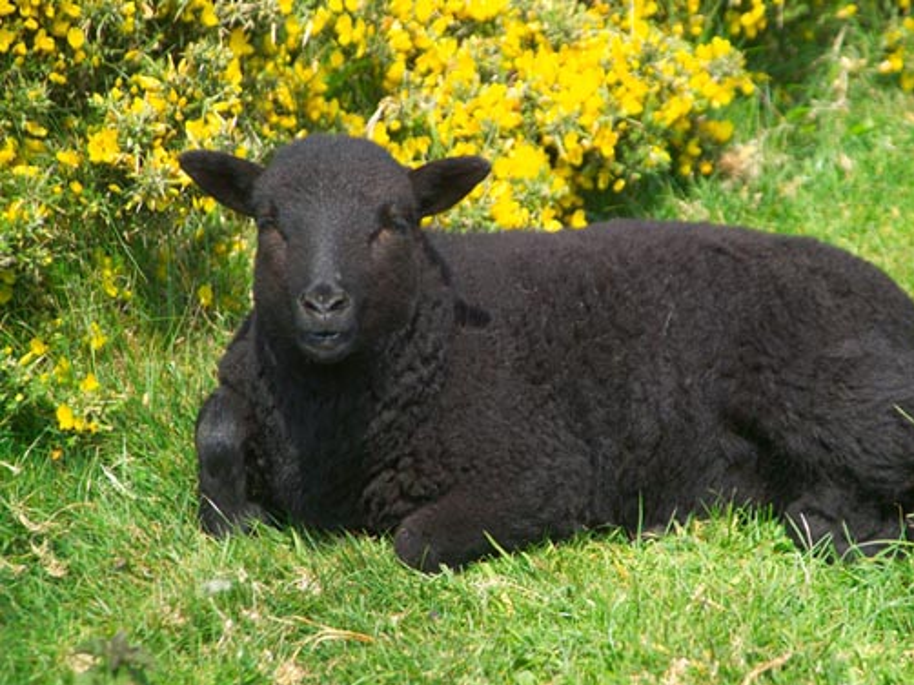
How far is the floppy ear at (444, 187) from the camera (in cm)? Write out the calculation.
Edge pixels: (411, 188), (491, 169)
Physical size ~ 7.0 cm
Size in pixels = sqrt((491 - 411)**2 + (188 - 169)**2) = 82 px
Focal length ~ 5130 px
Depth = focal length * physical size / size in pixels = 5130 * 7.0 / 82 = 437.9 cm
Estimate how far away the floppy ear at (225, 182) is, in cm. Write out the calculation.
Edge pixels: (177, 160), (255, 185)
Physical size ~ 6.9 cm
Size in pixels = sqrt((255 - 177)**2 + (185 - 160)**2) = 82 px
Depth = focal length * physical size / size in pixels = 5130 * 6.9 / 82 = 431.7 cm
